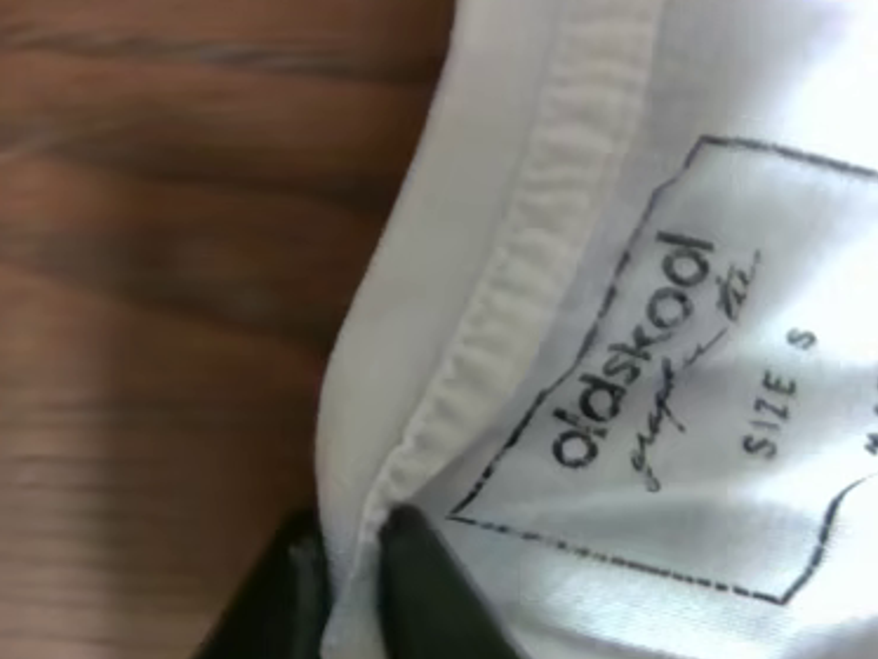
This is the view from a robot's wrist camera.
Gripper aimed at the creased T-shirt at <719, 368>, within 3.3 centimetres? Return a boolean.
False
